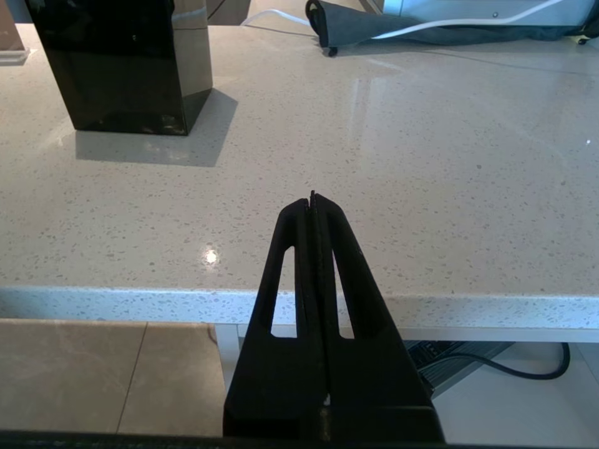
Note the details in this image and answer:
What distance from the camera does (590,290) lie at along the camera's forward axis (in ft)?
1.045

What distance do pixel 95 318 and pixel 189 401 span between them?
0.874m

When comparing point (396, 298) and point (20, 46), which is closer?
point (396, 298)

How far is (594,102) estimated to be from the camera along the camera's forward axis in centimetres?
55.6

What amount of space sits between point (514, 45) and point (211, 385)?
3.436ft

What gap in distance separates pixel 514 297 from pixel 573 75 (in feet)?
1.587

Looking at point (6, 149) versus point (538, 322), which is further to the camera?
point (6, 149)

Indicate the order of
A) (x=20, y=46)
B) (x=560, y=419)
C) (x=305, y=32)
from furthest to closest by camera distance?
(x=560, y=419)
(x=305, y=32)
(x=20, y=46)

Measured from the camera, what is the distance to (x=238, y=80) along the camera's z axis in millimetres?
557

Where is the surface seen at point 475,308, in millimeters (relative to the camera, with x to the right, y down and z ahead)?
(135, 65, 315)

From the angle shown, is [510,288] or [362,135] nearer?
[510,288]

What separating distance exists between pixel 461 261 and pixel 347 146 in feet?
0.587

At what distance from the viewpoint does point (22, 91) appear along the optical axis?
509 millimetres

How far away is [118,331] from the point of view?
1.213 m

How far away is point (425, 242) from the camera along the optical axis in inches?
13.59

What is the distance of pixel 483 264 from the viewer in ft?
1.087

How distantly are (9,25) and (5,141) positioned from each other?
0.255m

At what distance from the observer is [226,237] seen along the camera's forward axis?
1.101 ft

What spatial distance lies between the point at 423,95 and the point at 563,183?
20.7cm

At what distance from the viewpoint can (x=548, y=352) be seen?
1.201 m

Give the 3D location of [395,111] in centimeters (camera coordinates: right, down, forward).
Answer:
(12.1, -14.0, 50.9)

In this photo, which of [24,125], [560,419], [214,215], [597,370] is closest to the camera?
[214,215]

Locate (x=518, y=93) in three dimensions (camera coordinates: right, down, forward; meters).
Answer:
(0.299, -0.178, 0.563)
